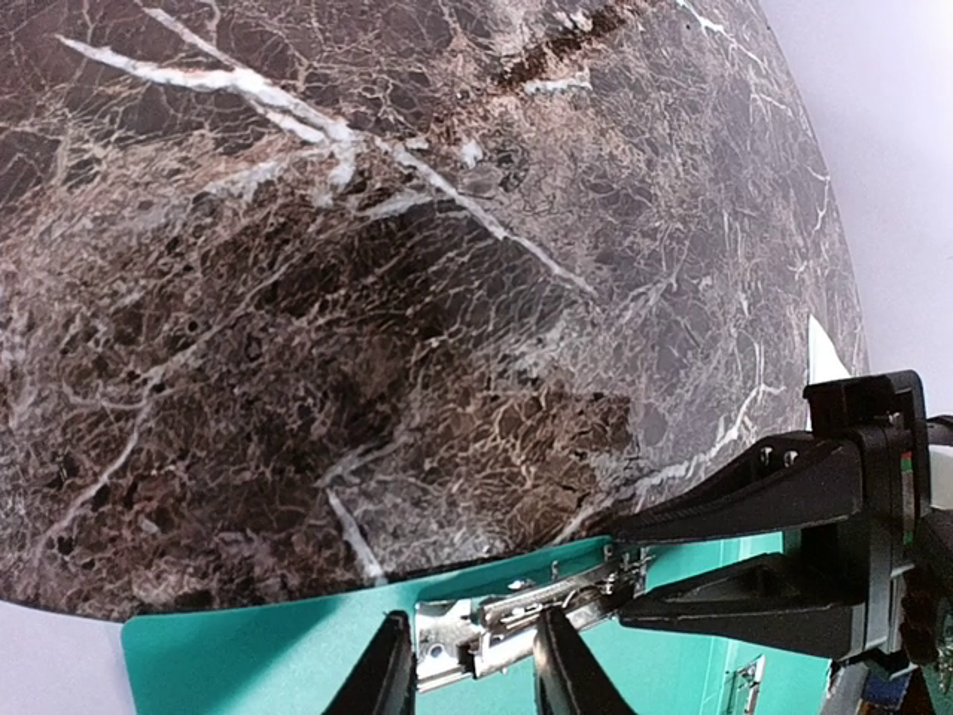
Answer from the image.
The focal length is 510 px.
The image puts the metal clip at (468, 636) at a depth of 0.121 m.
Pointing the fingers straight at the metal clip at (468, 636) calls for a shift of 0.001 m left and 0.028 m down.
